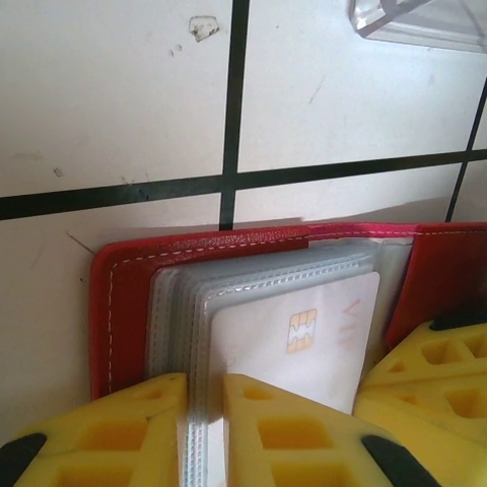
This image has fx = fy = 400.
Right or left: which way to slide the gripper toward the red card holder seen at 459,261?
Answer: right
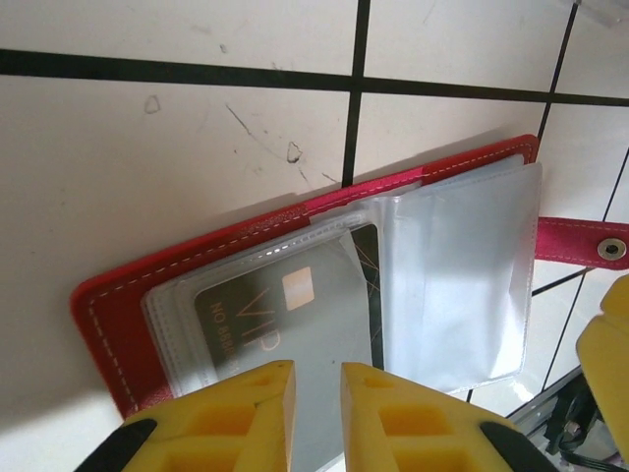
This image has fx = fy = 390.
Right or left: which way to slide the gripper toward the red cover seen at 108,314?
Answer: left
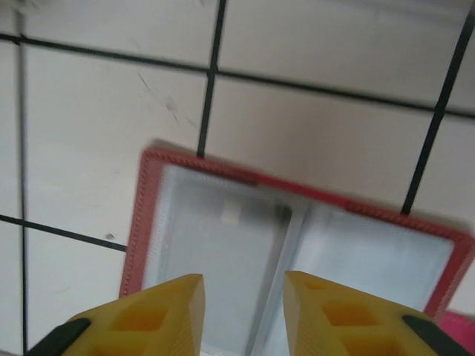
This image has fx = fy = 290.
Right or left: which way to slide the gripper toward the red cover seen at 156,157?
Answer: left
